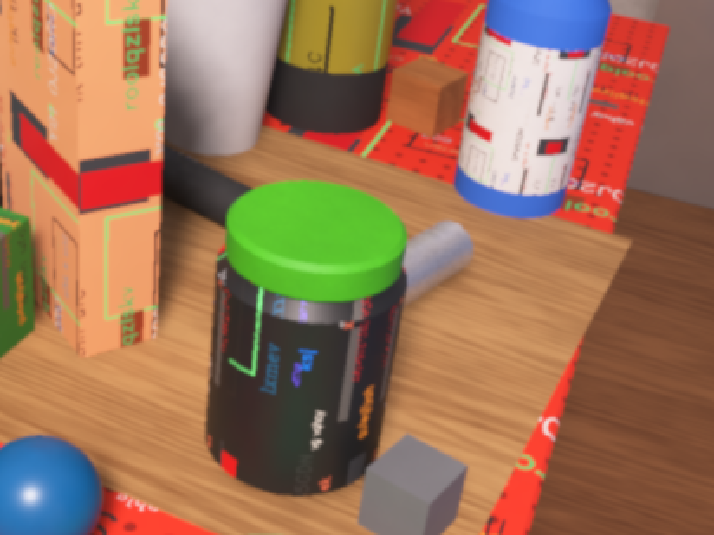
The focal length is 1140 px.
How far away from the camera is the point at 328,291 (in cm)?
37.8

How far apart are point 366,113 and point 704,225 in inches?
61.47

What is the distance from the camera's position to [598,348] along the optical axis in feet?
5.69

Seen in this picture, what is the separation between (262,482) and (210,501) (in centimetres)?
2.1

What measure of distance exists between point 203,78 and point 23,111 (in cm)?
17.2

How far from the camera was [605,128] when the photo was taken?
2.535 feet

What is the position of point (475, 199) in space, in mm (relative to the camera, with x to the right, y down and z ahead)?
(68, -38, 650)

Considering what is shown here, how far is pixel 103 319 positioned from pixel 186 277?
0.245 feet

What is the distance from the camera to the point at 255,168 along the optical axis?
657mm

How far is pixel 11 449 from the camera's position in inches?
14.72

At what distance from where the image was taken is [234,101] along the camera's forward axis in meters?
0.65

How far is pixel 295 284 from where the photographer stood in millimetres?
377

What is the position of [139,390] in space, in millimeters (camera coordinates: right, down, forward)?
(-90, 51, 473)

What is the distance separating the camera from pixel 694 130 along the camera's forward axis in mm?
2135
